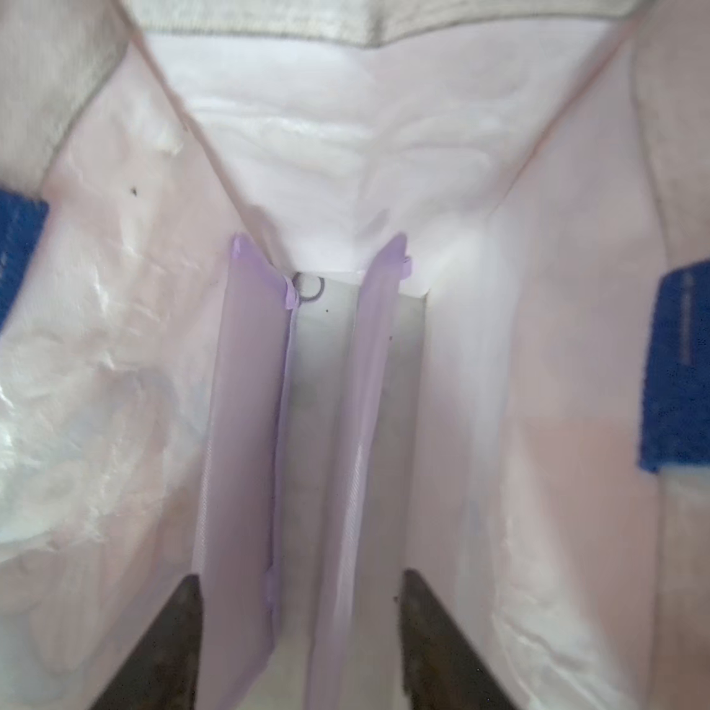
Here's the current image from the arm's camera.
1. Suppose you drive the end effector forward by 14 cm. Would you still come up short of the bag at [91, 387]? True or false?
false
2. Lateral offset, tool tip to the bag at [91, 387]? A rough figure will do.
Close to 7 cm to the left.
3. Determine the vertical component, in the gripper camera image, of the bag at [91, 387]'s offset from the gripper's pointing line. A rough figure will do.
Shift 2 cm up to line up.
